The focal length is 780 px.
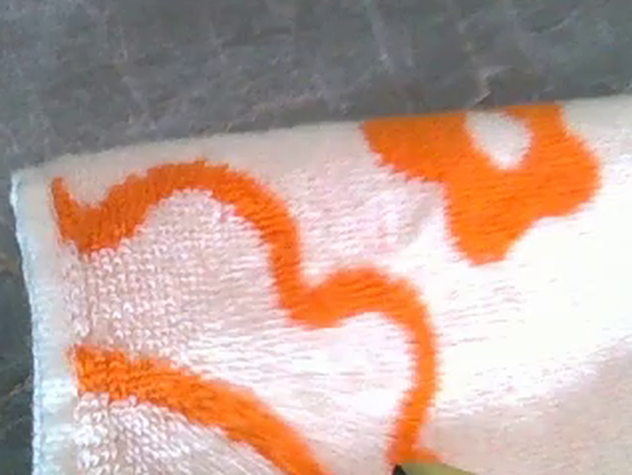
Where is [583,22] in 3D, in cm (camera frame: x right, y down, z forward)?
(6.3, -5.2, 19.9)

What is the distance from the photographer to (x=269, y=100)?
0.162 m

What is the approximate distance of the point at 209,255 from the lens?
0.128 meters

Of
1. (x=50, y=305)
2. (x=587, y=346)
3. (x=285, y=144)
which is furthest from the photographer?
(x=587, y=346)

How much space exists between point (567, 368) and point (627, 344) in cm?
1.5

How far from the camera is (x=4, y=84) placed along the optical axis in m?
0.140

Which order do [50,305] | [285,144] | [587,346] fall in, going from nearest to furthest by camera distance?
[50,305] < [285,144] < [587,346]

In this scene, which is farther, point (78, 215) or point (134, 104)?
point (134, 104)

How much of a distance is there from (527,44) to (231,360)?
0.110 m

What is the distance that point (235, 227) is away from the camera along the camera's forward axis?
0.428 feet

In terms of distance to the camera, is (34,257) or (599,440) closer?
(34,257)

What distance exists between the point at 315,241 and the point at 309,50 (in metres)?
0.051

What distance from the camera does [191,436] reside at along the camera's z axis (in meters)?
0.125

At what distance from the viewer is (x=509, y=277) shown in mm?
154

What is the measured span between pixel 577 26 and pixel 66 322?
0.143 meters

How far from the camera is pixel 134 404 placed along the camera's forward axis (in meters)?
0.121

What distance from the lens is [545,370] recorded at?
0.517 feet

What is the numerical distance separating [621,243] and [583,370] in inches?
1.03

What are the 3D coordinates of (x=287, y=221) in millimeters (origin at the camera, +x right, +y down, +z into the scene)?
(-5, -3, 135)

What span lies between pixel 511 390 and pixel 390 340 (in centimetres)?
2.8

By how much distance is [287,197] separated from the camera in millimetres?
136

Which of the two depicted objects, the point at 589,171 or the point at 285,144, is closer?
the point at 285,144

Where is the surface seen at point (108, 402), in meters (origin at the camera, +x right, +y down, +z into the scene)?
(-0.033, 0.026, 0.120)
